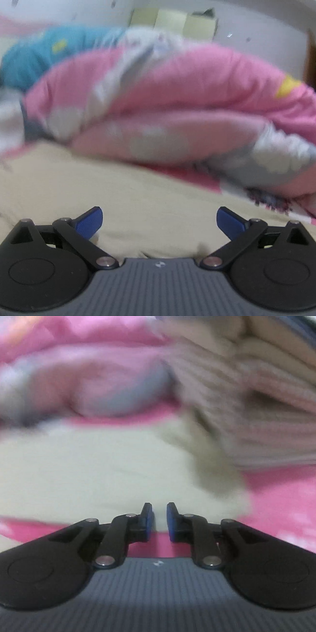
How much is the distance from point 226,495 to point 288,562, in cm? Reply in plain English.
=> ~13.9 centimetres
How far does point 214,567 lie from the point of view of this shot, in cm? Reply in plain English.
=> 5.5 centimetres from the camera.
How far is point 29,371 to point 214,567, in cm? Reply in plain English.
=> approx 40.1 centimetres
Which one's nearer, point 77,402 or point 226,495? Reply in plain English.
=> The closer one is point 226,495.
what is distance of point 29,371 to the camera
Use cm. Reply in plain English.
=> I'd say 24.4 centimetres.
